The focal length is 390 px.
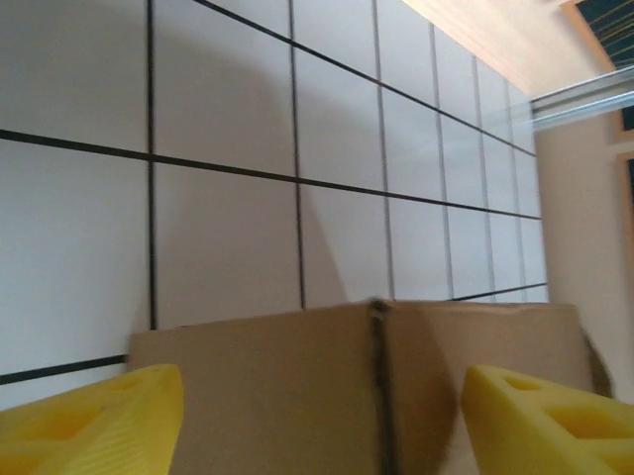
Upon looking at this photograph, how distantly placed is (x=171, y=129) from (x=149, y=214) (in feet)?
0.16

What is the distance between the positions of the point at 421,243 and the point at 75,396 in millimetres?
331

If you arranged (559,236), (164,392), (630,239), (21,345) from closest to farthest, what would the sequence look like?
(164,392) < (21,345) < (630,239) < (559,236)

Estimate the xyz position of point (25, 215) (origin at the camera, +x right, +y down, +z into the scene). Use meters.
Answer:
(-0.123, -0.010, 0.165)

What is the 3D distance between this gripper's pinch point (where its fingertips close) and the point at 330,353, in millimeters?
7

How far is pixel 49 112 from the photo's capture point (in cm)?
17.3

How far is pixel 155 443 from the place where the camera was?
0.08m

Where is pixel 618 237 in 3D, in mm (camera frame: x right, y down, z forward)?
(445, -3, 569)

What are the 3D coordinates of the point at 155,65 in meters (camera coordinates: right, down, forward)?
(-0.086, -0.093, 0.208)

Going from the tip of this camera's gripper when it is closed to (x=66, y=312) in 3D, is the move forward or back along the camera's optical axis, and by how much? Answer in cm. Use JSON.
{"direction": "forward", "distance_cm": 7.8}

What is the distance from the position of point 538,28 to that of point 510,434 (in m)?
0.51

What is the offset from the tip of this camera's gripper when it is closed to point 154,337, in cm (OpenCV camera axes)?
(-7.2, 0.9, 7.8)

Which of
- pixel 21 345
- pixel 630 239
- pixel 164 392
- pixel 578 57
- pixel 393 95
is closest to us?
pixel 164 392

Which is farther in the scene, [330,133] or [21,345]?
[330,133]

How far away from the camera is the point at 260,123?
9.93 inches

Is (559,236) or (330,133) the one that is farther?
(559,236)

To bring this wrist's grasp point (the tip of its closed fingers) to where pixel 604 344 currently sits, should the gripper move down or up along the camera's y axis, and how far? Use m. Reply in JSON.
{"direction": "down", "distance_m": 0.122}

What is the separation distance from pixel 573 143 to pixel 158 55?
2.092ft

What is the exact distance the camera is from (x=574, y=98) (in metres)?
0.59

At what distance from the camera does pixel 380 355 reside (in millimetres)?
85

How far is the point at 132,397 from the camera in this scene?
2.90 inches

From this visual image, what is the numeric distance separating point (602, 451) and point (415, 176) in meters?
0.33

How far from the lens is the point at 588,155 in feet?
1.96

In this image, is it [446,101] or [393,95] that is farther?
[446,101]

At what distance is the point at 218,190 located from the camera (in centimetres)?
22.8

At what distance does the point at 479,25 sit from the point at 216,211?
0.38 m

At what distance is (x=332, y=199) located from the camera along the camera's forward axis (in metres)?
0.29
